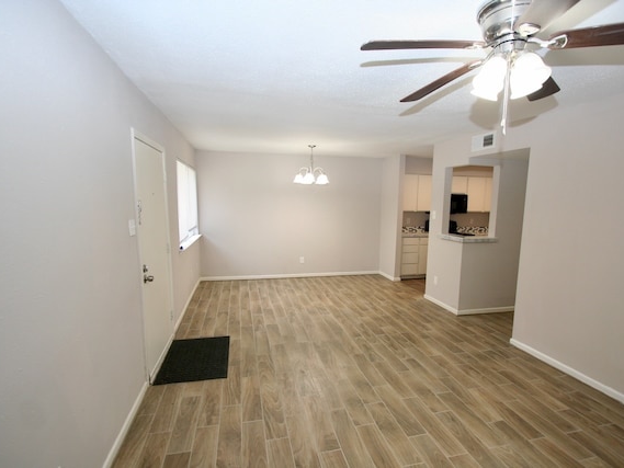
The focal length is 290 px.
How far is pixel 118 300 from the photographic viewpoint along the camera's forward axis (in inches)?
77.9

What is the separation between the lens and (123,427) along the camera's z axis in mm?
1965

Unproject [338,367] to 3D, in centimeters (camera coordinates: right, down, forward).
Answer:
(26, 130, 279)

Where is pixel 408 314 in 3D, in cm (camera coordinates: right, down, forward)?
(140, 115, 411)

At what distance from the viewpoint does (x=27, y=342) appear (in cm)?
112

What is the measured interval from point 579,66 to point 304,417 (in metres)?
3.07

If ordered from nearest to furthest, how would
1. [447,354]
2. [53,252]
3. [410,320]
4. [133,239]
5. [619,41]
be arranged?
[619,41], [53,252], [133,239], [447,354], [410,320]

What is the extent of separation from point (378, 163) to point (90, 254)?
18.2 ft

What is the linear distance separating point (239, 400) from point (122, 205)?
5.64 feet

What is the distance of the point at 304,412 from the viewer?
7.21 ft

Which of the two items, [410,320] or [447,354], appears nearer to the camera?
[447,354]

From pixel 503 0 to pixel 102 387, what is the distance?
105 inches

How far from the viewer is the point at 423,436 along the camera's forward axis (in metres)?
1.95

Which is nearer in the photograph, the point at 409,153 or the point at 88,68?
the point at 88,68

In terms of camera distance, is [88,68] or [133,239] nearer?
[88,68]

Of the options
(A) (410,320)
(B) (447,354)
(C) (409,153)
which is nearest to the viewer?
(B) (447,354)

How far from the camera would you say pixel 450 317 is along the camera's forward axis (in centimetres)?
399

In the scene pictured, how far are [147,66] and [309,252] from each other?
453 centimetres

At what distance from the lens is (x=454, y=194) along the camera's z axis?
5906 millimetres

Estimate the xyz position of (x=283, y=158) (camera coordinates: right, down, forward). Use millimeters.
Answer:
(-558, -1509, 5777)

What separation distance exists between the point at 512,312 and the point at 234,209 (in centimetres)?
499

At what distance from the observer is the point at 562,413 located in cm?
215

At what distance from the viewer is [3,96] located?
1.02 metres
